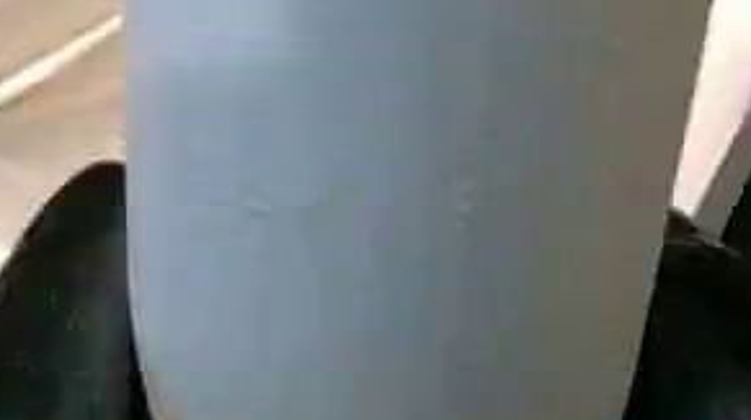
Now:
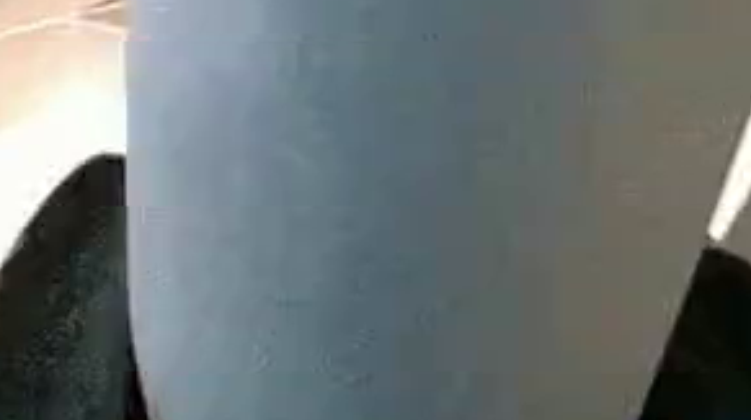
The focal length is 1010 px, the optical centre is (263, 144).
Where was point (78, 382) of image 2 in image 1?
on the gripper
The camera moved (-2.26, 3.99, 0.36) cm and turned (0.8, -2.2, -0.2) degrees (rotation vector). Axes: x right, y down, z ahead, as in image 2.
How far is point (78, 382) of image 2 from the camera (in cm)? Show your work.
Match in image 1: it moves with the camera, so can't triangulate
Estimated depth ≈ 6.3 cm
